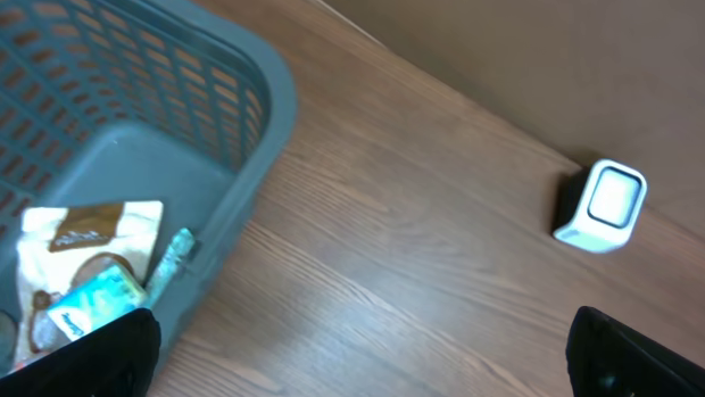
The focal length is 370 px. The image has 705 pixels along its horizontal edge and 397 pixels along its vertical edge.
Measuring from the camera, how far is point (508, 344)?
0.532m

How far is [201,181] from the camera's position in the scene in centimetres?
49.2

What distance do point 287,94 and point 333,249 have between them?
0.982 ft

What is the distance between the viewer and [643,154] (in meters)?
0.564

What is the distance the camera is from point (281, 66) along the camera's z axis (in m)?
0.273

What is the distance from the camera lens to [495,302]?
54.6 centimetres

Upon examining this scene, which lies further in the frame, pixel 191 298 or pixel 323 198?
pixel 323 198

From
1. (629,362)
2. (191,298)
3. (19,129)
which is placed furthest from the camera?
(19,129)

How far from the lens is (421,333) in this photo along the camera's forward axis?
514 millimetres

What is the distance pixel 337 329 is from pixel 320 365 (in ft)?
0.165

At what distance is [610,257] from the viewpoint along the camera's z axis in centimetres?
60.1

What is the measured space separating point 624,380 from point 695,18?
501 mm

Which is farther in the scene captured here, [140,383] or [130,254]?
[130,254]

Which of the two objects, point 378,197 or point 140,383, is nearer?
point 140,383

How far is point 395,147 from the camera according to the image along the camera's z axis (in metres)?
0.591

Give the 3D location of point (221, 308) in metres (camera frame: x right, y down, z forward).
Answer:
(-0.171, 0.144, 0.479)

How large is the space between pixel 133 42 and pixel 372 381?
1.540 feet

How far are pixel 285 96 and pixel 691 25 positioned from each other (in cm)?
45.2

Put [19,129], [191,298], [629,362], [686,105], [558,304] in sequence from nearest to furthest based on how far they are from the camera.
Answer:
[629,362], [191,298], [19,129], [686,105], [558,304]

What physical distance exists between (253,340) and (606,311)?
0.536m

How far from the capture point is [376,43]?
64.4 cm

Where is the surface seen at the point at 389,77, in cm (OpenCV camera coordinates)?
(6.3, -20.5, 62.8)

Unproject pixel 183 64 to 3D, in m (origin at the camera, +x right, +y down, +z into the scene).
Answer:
(-0.149, -0.119, 0.324)
